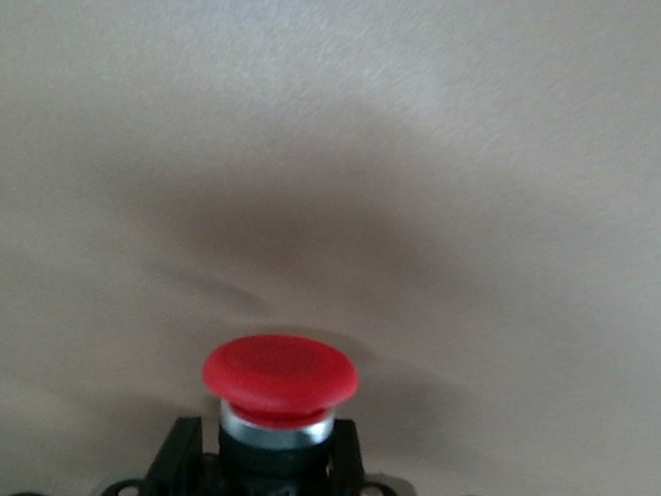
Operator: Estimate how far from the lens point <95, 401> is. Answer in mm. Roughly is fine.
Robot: 176 millimetres
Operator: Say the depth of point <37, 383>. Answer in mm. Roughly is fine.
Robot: 173 millimetres
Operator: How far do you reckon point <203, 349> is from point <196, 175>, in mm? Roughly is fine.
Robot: 55 millimetres
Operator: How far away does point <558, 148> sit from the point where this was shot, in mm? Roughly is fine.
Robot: 161 millimetres
